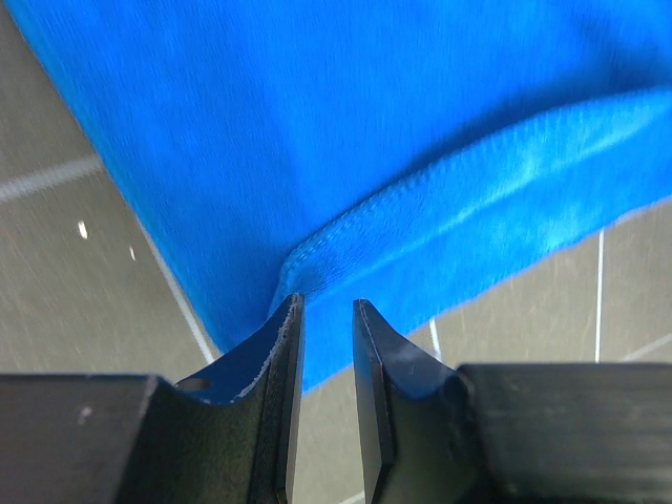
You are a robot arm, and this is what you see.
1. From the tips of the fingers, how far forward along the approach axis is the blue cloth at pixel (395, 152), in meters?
Counting only the direction the gripper points, the blue cloth at pixel (395, 152) is ahead of the jaw tips by 0.055 meters.
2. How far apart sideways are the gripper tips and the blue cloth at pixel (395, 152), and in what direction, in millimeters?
The sideways correction needed to align the end effector with the blue cloth at pixel (395, 152) is 27 millimeters right.
